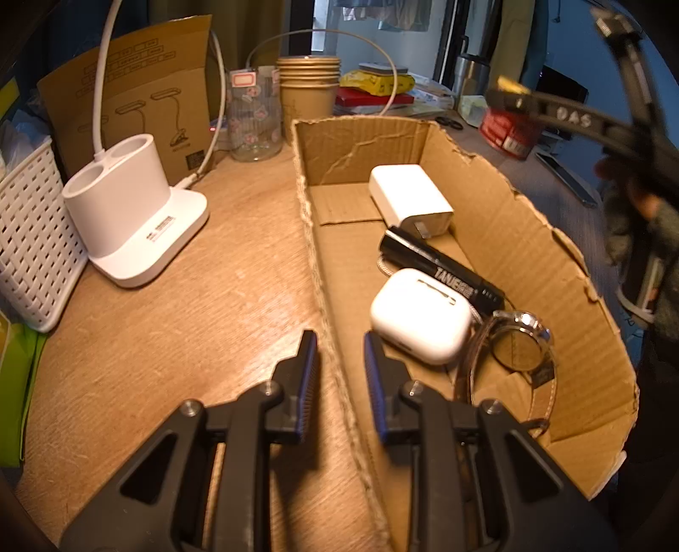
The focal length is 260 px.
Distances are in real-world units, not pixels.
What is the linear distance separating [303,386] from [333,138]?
18.5 cm

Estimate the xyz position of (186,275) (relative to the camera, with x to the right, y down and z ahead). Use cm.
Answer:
(-10.1, 0.1, 15.4)

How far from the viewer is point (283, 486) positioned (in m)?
0.086

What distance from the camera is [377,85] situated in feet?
1.159

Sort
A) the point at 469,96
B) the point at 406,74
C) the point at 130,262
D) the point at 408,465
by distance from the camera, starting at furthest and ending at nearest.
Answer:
the point at 469,96 → the point at 406,74 → the point at 130,262 → the point at 408,465

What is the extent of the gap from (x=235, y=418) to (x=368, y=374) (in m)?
0.061

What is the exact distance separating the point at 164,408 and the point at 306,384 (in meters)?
0.086

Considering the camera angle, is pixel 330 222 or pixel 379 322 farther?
pixel 330 222

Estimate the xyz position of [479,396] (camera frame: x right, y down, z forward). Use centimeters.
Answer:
(7.5, 6.4, 11.1)

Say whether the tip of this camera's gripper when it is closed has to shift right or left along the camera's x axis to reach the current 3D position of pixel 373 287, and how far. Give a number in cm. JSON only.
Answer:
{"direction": "right", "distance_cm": 2.3}

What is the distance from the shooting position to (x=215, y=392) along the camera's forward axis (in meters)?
0.110

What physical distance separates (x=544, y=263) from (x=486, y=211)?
5.7 centimetres

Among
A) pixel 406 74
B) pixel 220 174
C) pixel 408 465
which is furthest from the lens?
pixel 406 74

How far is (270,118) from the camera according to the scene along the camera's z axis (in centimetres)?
22.7

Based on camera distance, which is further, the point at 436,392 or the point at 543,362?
the point at 543,362

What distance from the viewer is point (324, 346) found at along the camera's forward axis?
0.435 feet

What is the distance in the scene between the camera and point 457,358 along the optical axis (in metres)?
0.127

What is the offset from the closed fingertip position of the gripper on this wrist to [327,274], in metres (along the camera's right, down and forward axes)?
(-0.006, -0.035, 0.031)

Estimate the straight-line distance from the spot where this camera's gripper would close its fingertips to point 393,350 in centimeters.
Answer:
3.1

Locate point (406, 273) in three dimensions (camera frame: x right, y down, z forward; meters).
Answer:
(0.038, -0.001, 0.139)

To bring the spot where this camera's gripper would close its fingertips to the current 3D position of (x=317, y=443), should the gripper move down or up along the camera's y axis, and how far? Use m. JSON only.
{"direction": "down", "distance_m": 0.043}

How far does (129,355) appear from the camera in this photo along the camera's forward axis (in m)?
0.113

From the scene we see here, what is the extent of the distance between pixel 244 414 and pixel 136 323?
118 mm

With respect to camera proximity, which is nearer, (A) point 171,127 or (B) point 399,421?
(B) point 399,421

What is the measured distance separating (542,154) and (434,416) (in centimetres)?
60.6

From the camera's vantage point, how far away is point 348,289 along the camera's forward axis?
0.156 m

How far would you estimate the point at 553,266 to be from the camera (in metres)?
0.106
